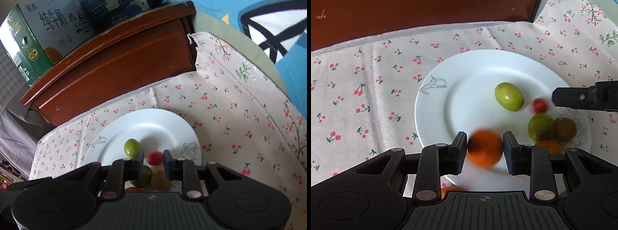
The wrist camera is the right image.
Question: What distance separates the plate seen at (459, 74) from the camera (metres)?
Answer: 0.248 metres

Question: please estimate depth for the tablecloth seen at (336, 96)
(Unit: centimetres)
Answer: 19.7 centimetres

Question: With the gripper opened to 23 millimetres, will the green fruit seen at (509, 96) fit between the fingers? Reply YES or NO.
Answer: NO

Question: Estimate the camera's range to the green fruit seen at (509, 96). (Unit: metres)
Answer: 0.221 metres

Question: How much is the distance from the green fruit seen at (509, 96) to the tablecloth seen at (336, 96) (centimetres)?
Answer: 20.7 centimetres

